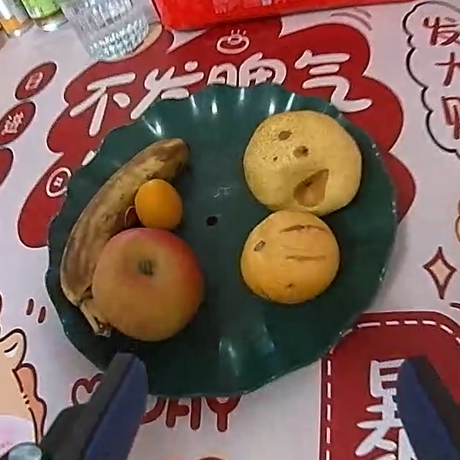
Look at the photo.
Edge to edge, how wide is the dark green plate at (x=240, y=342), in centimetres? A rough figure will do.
I'd put it at 23 cm.
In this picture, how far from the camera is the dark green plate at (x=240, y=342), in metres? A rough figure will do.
The camera is 0.27 m from the dark green plate at (x=240, y=342).
